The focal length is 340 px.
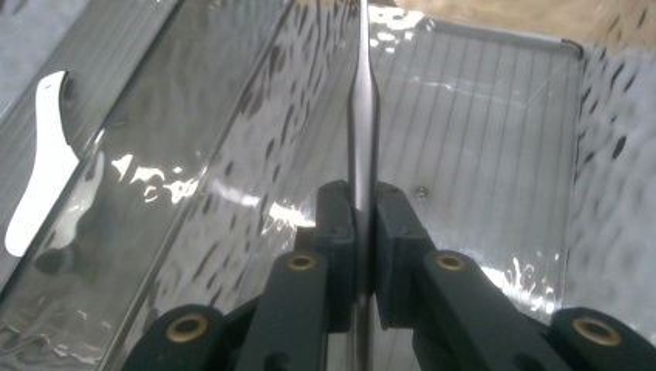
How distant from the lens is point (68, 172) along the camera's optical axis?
0.608 feet

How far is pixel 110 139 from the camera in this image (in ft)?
0.403

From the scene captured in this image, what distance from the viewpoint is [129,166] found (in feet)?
0.443

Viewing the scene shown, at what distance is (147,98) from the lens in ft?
0.446

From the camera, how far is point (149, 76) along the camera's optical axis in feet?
0.438

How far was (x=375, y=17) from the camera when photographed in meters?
0.225

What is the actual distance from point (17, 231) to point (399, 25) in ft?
0.814

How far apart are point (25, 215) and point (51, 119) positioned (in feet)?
0.196

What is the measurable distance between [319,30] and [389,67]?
0.174ft

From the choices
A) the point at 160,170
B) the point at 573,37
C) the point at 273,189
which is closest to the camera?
the point at 160,170

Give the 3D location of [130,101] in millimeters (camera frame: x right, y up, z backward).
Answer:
(-75, 32, -127)

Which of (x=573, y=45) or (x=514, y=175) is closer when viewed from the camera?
(x=514, y=175)

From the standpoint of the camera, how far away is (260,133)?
14.5cm

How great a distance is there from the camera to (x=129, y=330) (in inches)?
3.55

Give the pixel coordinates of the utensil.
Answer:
[361,116]

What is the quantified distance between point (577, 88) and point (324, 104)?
0.149 meters

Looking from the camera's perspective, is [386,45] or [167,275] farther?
[386,45]

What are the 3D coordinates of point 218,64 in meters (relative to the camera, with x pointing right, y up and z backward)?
(-0.058, 0.065, -0.180)
